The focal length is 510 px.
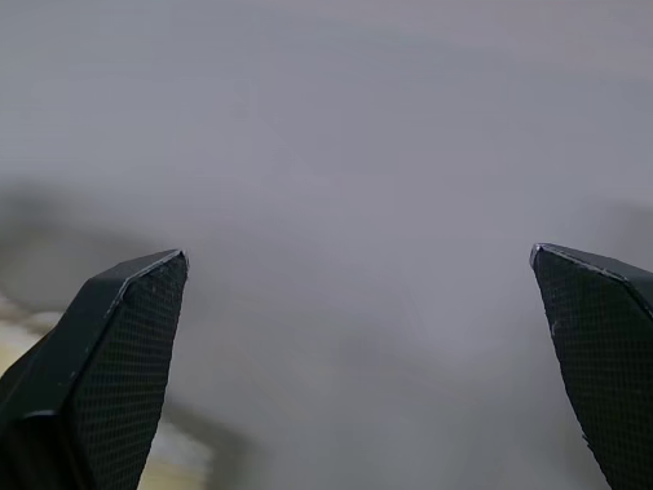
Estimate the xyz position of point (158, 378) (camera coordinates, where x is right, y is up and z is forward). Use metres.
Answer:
(-0.028, -0.022, 0.085)

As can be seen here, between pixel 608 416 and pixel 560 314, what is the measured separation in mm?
20

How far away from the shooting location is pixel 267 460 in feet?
0.542

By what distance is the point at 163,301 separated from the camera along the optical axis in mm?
89

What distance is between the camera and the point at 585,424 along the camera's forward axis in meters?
0.084

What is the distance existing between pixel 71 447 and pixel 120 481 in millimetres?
14

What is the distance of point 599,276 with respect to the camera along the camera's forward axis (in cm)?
8.2

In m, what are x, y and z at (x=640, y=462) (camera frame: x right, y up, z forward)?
(0.043, -0.030, 0.071)

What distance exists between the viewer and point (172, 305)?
94 millimetres

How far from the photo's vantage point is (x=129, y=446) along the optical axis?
0.072 m

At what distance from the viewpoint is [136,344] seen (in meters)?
0.075

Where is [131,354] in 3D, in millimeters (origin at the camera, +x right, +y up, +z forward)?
(-28, -16, 73)

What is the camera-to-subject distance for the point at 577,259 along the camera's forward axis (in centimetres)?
9.0

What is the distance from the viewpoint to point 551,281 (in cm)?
9.7

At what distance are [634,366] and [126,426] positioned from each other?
0.072 metres

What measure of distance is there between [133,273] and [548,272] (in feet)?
0.245
